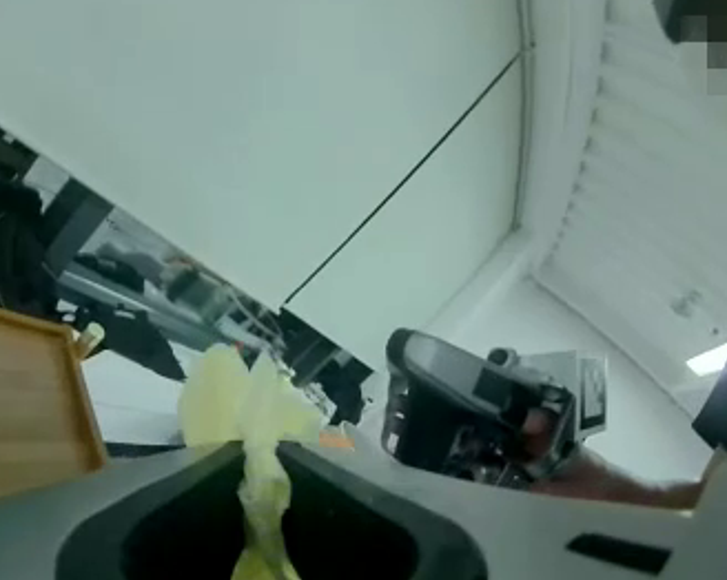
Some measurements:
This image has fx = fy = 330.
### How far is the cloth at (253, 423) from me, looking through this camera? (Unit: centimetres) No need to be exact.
11 cm

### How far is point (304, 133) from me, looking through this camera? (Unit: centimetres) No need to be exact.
92 cm

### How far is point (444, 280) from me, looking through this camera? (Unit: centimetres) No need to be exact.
264 cm

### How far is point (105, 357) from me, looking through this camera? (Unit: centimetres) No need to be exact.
73 cm

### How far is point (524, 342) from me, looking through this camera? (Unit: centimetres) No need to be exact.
366 cm

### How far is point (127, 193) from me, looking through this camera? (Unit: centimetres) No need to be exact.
64 cm

